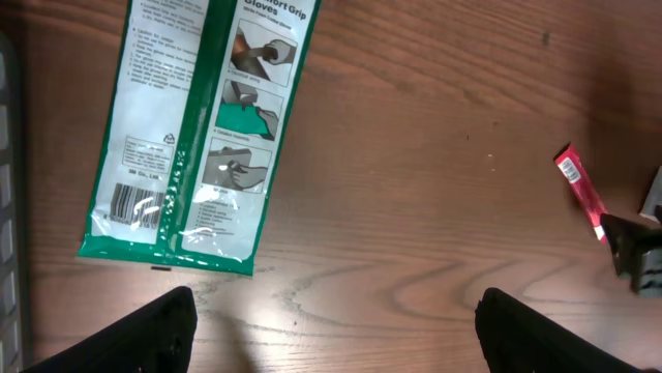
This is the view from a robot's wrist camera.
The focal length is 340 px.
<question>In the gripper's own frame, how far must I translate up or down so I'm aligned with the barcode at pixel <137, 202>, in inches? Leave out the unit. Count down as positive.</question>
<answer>2.2</answer>
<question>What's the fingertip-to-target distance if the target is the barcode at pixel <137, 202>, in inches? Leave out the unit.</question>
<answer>9.1</answer>
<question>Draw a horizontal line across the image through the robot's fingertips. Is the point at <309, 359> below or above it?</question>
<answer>below</answer>
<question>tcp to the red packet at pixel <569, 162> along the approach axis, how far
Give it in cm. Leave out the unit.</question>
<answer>31.4</answer>
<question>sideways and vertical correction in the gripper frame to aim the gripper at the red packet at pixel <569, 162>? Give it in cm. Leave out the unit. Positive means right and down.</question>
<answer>[29.2, 8.1]</answer>
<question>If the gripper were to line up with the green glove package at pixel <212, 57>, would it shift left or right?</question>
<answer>left</answer>
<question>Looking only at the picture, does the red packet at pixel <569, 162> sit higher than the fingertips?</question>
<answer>yes</answer>
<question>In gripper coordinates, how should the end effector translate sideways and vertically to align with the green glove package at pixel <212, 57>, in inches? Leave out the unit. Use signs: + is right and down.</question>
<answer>[-3.7, -1.9]</answer>
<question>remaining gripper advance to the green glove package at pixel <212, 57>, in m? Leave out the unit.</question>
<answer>0.208</answer>
